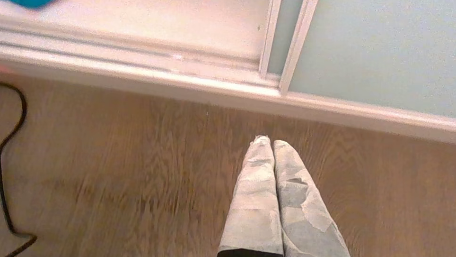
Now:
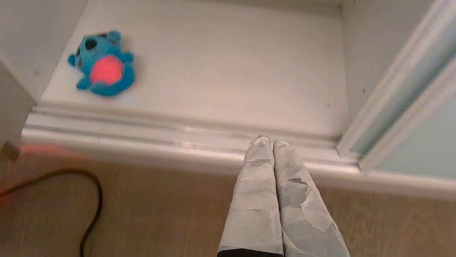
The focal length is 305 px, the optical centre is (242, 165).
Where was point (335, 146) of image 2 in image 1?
[257, 69]
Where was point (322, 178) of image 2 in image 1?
[248, 100]
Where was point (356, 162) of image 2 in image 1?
[277, 85]
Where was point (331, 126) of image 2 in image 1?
[255, 49]
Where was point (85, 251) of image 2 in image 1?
[5, 157]
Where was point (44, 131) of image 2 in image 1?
out of view
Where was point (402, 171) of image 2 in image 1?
[320, 94]
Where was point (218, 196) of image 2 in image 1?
[140, 114]
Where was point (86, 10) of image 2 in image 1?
out of view
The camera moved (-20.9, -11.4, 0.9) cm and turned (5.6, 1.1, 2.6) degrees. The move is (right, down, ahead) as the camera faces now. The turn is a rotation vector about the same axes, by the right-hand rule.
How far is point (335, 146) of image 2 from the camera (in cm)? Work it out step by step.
In image 1: (257, 69)
Lens distortion: small
Without the rotation = (257, 69) rotated by (-5.6, -1.1, -2.6) degrees = (247, 100)
Parallax in x = 247 - 335 = -88 px
Pixels from centre = 247 - 242 = 5 px
Depth = (focal length * move right - pixels from centre * move ahead) / parallax = (305 * (-20.9) - 5 * 0.9) / (-88) = (-6374.5 - 4.5) / (-88) = -6379 / (-88) = 72.5 cm
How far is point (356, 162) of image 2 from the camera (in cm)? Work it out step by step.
In image 1: (277, 85)
Lens distortion: small
Without the rotation = (277, 85) rotated by (-5.6, -1.1, -2.6) degrees = (268, 115)
Parallax in x = 268 - 356 = -88 px
Pixels from centre = 268 - 242 = 26 px
Depth = (focal length * move right - pixels from centre * move ahead) / parallax = (305 * (-20.9) - 26 * 0.9) / (-88) = (-6374.5 - 23.4) / (-88) = -6397.9 / (-88) = 72.7 cm
